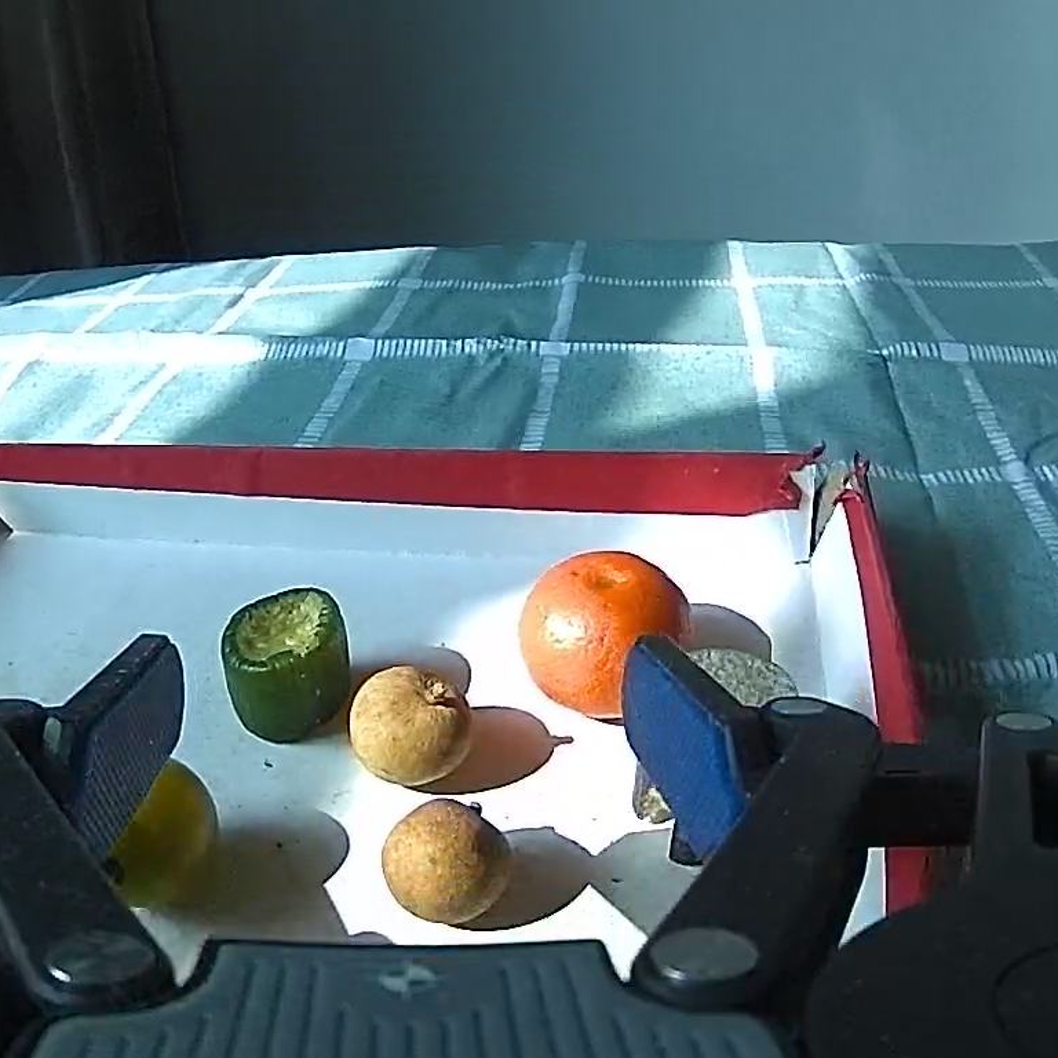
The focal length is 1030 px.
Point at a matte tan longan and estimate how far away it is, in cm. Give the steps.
Location: (411, 725)
Edges: (350, 708), (469, 744)
Size in the image = sqrt((469 - 350)^2 + (744 - 708)^2) = 124 px
Real size ≈ 2.9 cm
Depth = focal length * real size / size in the image = 1030 * 2.9 / 124 = 24.1 cm
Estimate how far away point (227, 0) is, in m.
1.230
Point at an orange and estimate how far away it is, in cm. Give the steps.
Location: (594, 606)
Edges: (542, 690), (650, 562)
Size in the image = sqrt((650 - 542)^2 + (690 - 562)^2) = 167 px
Real size ≈ 4.1 cm
Depth = focal length * real size / size in the image = 1030 * 4.1 / 167 = 25.3 cm
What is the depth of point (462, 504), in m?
0.316
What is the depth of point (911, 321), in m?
0.449
